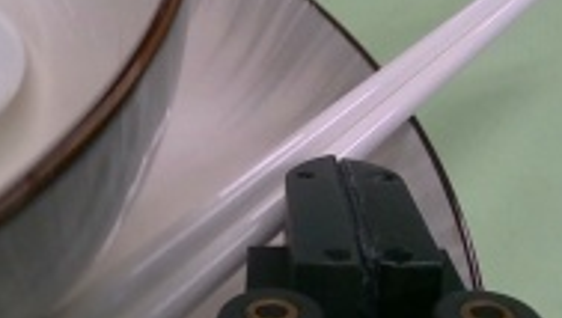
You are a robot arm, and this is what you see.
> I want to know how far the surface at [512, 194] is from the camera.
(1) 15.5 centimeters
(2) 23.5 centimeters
(1) 15.5 centimeters
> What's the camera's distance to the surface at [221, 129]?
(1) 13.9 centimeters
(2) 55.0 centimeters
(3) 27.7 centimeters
(1) 13.9 centimeters
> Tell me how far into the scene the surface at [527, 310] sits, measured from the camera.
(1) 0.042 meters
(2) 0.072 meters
(2) 0.072 meters
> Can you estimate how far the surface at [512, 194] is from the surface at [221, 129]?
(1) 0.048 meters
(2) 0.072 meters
(2) 0.072 meters
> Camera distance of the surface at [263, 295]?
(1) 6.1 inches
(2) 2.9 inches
(2) 2.9 inches
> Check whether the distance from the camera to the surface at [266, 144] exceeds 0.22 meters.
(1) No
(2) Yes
(1) No
